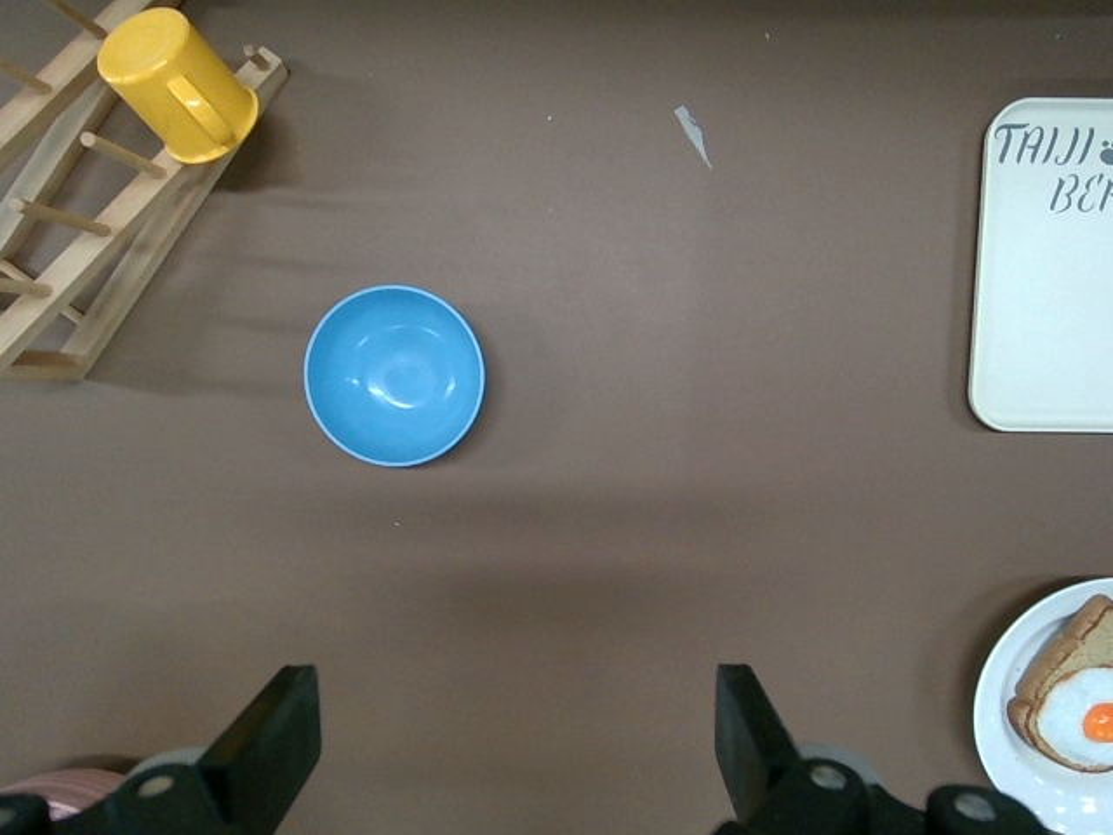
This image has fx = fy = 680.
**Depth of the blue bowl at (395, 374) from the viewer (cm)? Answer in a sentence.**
Relative to the camera, the blue bowl at (395, 374) sits at a depth of 54.0 centimetres.

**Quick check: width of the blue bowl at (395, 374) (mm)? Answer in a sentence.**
The span of the blue bowl at (395, 374) from edge to edge is 133 millimetres.

